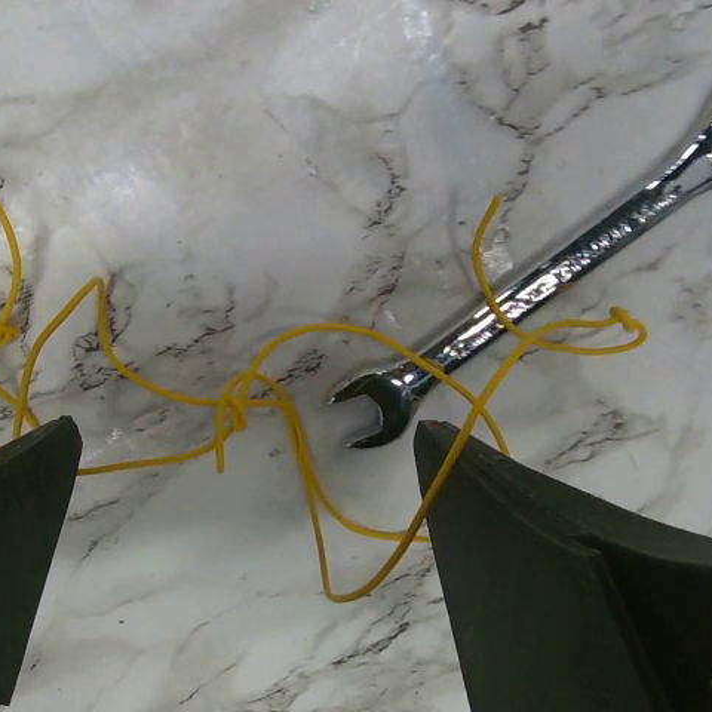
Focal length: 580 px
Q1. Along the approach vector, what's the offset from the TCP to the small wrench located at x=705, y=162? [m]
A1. 0.056 m

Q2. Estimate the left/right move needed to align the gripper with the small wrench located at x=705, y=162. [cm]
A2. Right: 11.9 cm

